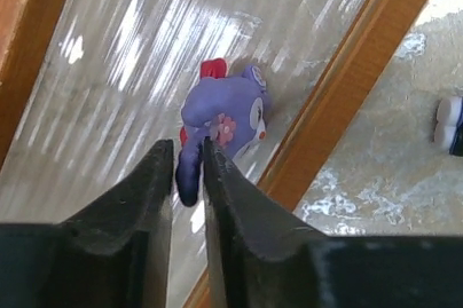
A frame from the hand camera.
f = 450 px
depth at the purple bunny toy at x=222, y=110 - 16 centimeters.
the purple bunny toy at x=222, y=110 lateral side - Right.
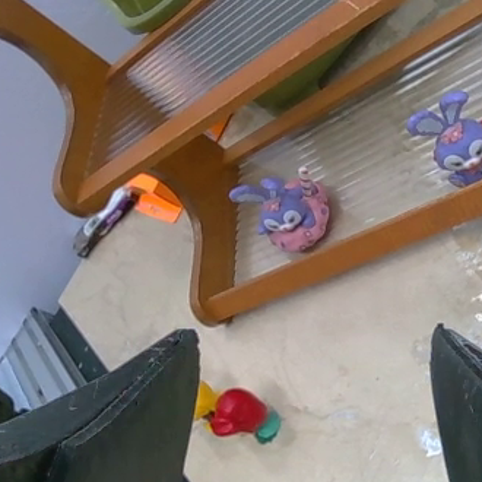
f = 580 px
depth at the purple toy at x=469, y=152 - 35 centimeters.
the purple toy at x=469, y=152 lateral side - Right.
